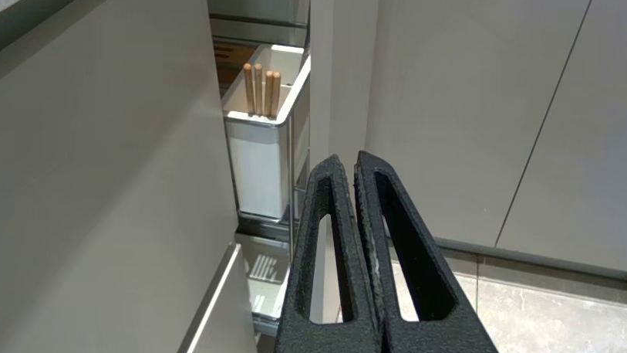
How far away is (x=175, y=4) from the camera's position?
0.350m

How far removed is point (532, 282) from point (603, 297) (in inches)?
5.64

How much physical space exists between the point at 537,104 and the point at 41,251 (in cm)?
74.8

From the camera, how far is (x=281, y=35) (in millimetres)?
719

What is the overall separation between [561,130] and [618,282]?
18.06 inches

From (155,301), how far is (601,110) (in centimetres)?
71.2

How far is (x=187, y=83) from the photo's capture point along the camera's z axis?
390mm

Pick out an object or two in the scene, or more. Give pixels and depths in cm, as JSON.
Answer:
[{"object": "white utensil caddy", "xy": [260, 143], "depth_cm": 54.6}]

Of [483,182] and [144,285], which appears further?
[483,182]

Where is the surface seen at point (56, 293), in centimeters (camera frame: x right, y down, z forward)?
(-14.2, 6.4, 27.0)

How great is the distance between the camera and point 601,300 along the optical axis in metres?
1.043

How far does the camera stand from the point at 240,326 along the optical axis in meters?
0.674

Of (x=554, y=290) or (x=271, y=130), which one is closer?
(x=271, y=130)

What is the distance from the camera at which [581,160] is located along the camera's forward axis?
0.845m

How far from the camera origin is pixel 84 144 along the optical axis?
0.273 metres

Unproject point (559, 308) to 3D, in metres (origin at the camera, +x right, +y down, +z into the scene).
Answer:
(0.495, 0.269, 1.026)

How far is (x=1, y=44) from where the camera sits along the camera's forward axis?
8.86 inches

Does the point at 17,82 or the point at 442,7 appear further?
the point at 442,7
